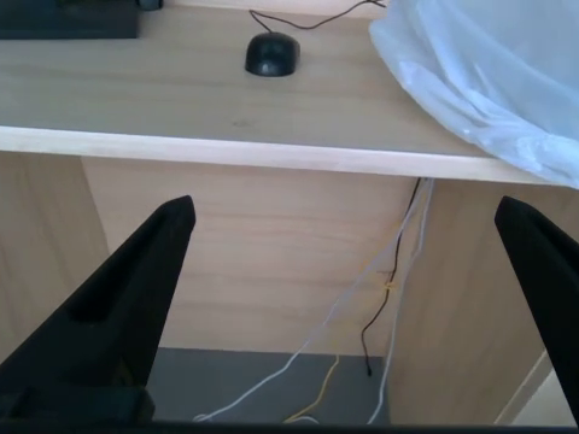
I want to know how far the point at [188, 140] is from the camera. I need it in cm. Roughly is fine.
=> 27 cm.
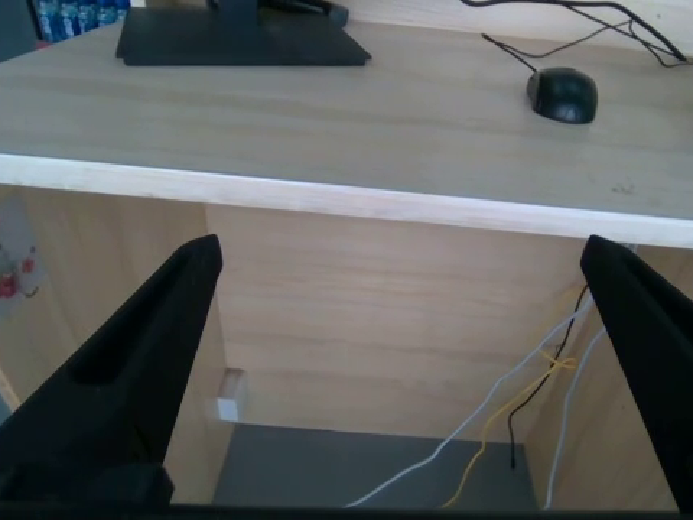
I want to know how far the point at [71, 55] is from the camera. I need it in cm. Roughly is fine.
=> 40 cm.
